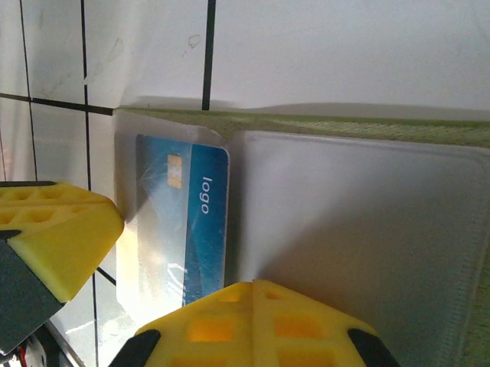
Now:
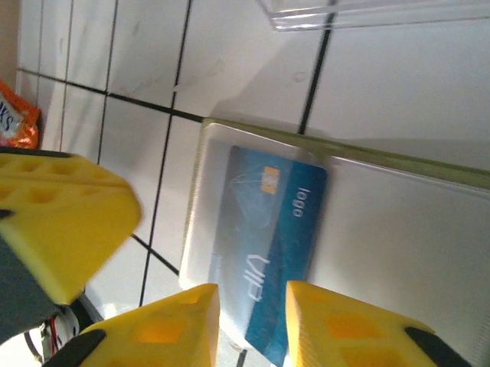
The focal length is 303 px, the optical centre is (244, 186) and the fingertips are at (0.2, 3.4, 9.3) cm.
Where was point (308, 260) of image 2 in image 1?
[224, 265]
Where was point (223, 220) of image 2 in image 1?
[141, 225]
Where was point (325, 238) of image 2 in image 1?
[245, 235]
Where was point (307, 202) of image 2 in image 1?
[211, 194]
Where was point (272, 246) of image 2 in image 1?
[187, 252]
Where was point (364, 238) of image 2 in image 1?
[286, 228]
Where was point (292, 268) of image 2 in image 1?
[209, 277]
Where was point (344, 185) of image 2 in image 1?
[256, 164]
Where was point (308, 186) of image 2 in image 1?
[210, 174]
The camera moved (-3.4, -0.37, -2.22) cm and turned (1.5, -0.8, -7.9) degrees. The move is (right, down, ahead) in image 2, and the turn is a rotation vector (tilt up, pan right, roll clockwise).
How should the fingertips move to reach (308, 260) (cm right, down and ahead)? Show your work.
Same point in image 1: (224, 265)
Lens distortion: small
Corrected for the turn = (224, 265) rotated by (-1.5, 0.8, 7.9) degrees = (217, 270)
Shift in x = 217 - 308 = -91 px
Pixels from centre = 217 - 244 = -27 px
Depth = (focal length * move right - pixels from centre * move ahead) / shift = (303 * (-3.4) - (-27) * (-2.22)) / (-91) = (-1030.2 - 59.94) / (-91) = -1090.14 / (-91) = 12.0 cm
Right of the camera = (x - centre x) * depth / focal length = (308 - 244) * 12.0 / 303 = 2.5 cm
Down from the camera = (y - centre y) * depth / focal length = (260 - 186) * 12.0 / 303 = 2.9 cm
Offset = (right, down, depth) - fingertips = (2.5, 2.9, 12.0) - (0.2, 3.4, 9.3) = (2.3, -0.5, 2.7) cm
Would the fingertips close on that exact spot? no
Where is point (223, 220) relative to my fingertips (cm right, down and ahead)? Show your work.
Same point in image 1: (141, 225)
Lens distortion: small
Corrected for the turn = (141, 225) rotated by (-1.5, 0.8, 7.9) degrees = (140, 219)
Shift in x = 140 - 223 = -83 px
Pixels from centre = 140 - 244 = -104 px
Depth = (focal length * move right - pixels from centre * move ahead) / shift = (303 * (-3.4) - (-104) * (-2.22)) / (-83) = (-1030.2 - 230.88) / (-83) = -1261.08 / (-83) = 15.2 cm
Right of the camera = (x - centre x) * depth / focal length = (223 - 244) * 15.2 / 303 = -1.1 cm
Down from the camera = (y - centre y) * depth / focal length = (220 - 186) * 15.2 / 303 = 1.7 cm
Offset = (right, down, depth) - fingertips = (-1.1, 1.7, 15.2) - (0.2, 3.4, 9.3) = (-1.3, -1.7, 5.9) cm
Would the fingertips close on that exact spot? no
